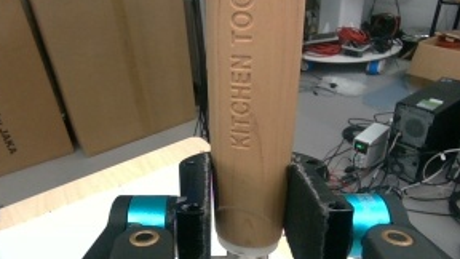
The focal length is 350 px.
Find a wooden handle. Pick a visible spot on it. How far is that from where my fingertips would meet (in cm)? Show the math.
Where the fingertips would meet: at (239, 189), depth: about 11.2 cm
Wooden handle: at (253, 5), depth: about 8.0 cm
Ahead = object depth - fingertip depth = 8.0 - 11.2 = -3.2 cm
Right of the fingertips: about 0.1 cm
Down from the fingertips: about -4.4 cm
Total distance = sqrt(ahead^2 + right^2 + down^2) = sqrt((-3.2)^2 + 0.1^2 + (-4.4)^2) = 5.4 cm
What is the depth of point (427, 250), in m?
0.063
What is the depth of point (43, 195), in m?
0.668
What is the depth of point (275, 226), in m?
0.107
